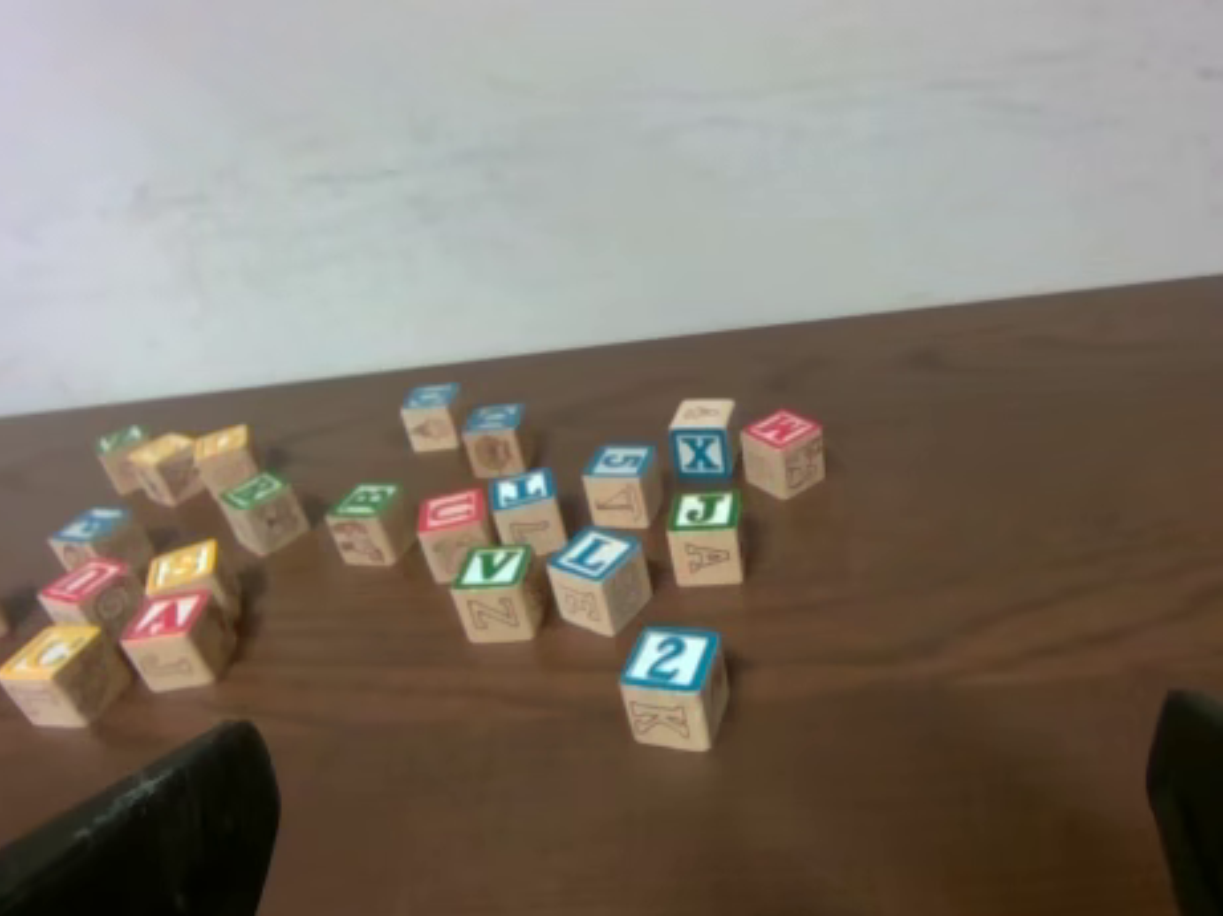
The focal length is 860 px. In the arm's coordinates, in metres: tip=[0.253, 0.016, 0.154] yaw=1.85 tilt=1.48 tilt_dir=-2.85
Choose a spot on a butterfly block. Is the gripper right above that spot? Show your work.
Butterfly block: pixel (67, 675)
Spot straight below the gripper: below the image
Offset right in the image ≈ -0.281 m
Offset up in the image ≈ 0.196 m
Image right, in the arm's axes = (cos(yaw), sin(yaw)) = (cos(1.85), sin(1.85)) = (-0.276, 0.961)
Image up, in the arm's axes = (-sin(yaw), cos(yaw)) = (-0.961, -0.276)
Move = offset right * image right + offset up * image up = -0.281 * (-0.276, 0.961) + 0.196 * (-0.961, -0.276) = (-0.111, -0.324) m
New position = tip + move = (0.253, 0.016) + (-0.111, -0.324) = (0.142, -0.308) m
Distance to move = sqrt((-0.111)^2 + (-0.324)^2) = 0.342 m
Lined up (within 0.02 m)? 0.342 >= 0.02, so no
